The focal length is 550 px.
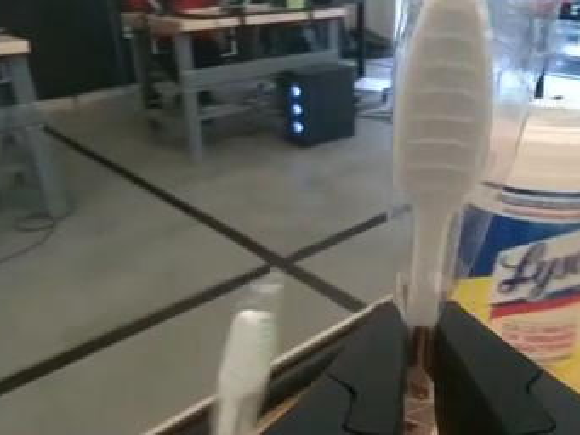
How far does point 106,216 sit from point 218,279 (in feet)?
3.164

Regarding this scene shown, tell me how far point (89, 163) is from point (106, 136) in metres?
0.629

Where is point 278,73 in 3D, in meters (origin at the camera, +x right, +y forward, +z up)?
(-0.066, 3.820, 0.978)

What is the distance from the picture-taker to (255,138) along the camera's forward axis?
418.2 cm

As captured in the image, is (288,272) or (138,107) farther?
(138,107)

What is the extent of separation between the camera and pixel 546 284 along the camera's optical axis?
0.317 metres

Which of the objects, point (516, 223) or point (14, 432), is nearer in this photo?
point (516, 223)

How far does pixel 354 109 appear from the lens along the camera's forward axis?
4.016 m

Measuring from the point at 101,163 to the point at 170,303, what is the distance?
189.2cm

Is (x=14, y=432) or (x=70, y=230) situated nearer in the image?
(x=14, y=432)

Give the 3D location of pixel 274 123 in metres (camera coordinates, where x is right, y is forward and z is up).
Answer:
(-0.104, 4.487, 0.754)

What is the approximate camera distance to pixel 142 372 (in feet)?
5.980

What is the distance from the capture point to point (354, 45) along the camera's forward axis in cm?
483.1

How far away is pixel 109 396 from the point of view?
5.691 feet

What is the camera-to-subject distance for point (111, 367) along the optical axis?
73.39 inches

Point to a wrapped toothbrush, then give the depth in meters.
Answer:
[441,106], 0.073 meters

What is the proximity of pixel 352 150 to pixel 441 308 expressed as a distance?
3765 mm

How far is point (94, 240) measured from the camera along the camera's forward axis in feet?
9.039
